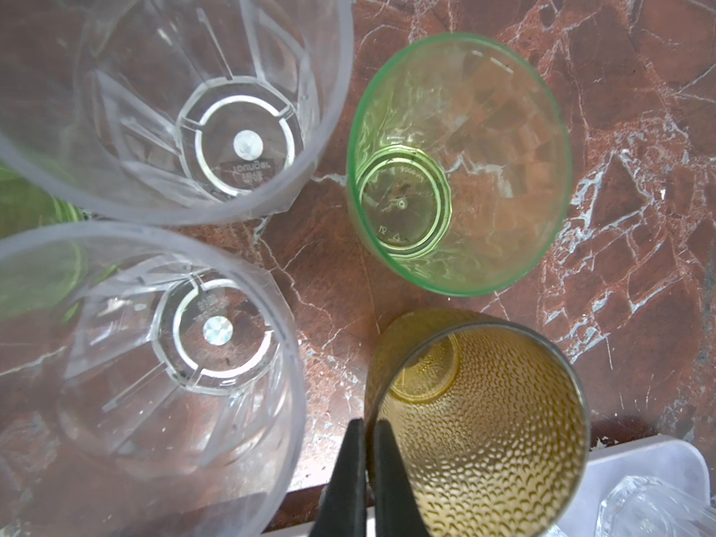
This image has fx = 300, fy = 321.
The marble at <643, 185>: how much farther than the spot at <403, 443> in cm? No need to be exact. Compared with the spot at <403, 443>, the marble at <643, 185> is farther from the lens by 6cm.
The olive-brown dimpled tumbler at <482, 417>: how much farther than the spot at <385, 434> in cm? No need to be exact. Compared with the spot at <385, 434>, the olive-brown dimpled tumbler at <482, 417> is farther from the lens by 5cm.
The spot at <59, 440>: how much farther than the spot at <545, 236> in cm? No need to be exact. Compared with the spot at <545, 236>, the spot at <59, 440> is farther from the lens by 6cm.
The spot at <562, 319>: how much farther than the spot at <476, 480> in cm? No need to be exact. Compared with the spot at <476, 480>, the spot at <562, 319> is farther from the lens by 7cm.
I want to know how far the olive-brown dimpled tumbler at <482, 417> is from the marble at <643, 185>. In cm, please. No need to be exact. A straight line from the olive-brown dimpled tumbler at <482, 417> to the marble at <643, 185> would be 19cm long.
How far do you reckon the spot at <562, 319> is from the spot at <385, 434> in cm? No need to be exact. The spot at <562, 319> and the spot at <385, 434> sit about 16cm from each other.
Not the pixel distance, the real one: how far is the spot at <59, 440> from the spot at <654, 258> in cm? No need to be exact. As the crow flies, the spot at <59, 440> to the spot at <654, 258> is 36cm.
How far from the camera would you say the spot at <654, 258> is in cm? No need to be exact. From the lens, the spot at <654, 258> is about 19cm away.
